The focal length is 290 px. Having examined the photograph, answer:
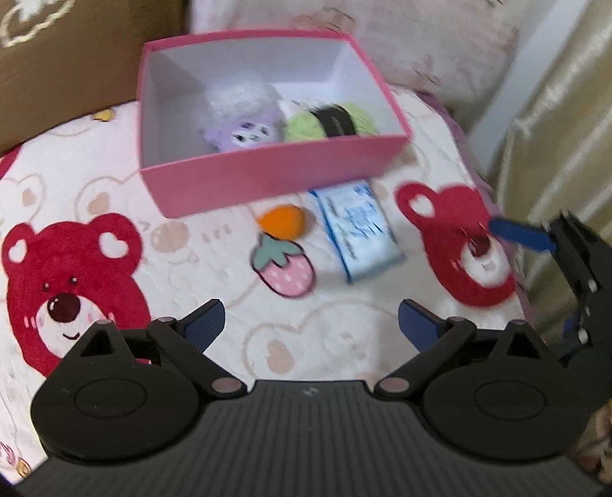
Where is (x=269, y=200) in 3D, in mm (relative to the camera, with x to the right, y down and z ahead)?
(-46, -43, 336)

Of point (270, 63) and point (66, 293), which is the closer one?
point (66, 293)

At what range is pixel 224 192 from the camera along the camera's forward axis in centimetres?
28.2

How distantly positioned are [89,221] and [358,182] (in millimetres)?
339

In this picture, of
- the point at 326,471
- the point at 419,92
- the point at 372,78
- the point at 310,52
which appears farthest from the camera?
the point at 419,92

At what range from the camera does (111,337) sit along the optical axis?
0.072 metres

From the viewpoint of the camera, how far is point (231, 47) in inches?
12.01

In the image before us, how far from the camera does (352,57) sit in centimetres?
34.6

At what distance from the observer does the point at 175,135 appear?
12.97 inches

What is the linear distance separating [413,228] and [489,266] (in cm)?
14.7

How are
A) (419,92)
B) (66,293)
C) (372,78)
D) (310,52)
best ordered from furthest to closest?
(419,92), (310,52), (372,78), (66,293)

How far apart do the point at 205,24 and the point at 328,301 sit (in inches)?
15.48

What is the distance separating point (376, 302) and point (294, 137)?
214 millimetres

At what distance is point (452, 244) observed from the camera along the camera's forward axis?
0.370 meters

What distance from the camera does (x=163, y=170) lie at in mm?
209

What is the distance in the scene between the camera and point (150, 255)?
282 mm

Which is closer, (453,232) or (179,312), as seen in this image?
(179,312)

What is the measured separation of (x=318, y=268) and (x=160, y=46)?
13.28 inches

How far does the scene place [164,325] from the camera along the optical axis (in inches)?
3.49

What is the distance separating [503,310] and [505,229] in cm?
26.7

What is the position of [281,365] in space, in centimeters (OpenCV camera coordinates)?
(-2.8, 13.4, 27.3)

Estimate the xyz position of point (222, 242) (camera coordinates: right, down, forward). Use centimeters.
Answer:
(-9.6, 0.7, 30.7)

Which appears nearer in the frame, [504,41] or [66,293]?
[66,293]
